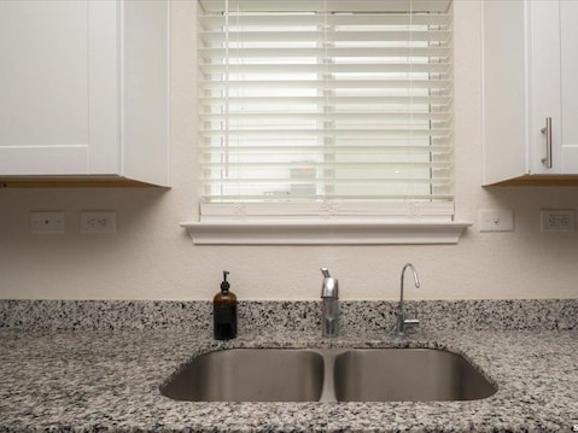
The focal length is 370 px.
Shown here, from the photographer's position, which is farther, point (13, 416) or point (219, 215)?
point (219, 215)

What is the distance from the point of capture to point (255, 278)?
4.67 ft

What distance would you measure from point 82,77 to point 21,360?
0.83 m

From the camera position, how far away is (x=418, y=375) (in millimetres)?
1187

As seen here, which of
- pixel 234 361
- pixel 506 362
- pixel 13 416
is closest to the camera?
pixel 13 416

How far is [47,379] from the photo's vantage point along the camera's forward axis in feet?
3.29

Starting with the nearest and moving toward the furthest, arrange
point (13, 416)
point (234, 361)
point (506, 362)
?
1. point (13, 416)
2. point (506, 362)
3. point (234, 361)

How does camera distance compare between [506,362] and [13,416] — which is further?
[506,362]

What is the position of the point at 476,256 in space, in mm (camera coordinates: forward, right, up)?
(1339, 712, -152)

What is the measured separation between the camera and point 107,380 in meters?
0.98

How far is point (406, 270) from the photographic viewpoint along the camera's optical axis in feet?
4.42

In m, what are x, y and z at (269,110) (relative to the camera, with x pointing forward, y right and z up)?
(1.47, -0.07, 0.42)

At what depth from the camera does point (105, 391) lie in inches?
36.2

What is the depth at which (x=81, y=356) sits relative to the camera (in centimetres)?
116

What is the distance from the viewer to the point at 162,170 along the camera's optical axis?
1.41 m

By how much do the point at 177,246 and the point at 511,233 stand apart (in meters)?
1.27

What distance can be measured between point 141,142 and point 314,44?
76 cm

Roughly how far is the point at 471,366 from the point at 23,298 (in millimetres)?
1624

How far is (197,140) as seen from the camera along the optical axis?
4.76 ft

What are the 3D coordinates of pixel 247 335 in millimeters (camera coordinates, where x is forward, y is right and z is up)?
(1317, -139, -419)

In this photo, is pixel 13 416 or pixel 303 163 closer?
pixel 13 416

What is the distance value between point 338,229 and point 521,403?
78cm

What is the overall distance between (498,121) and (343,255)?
2.36ft
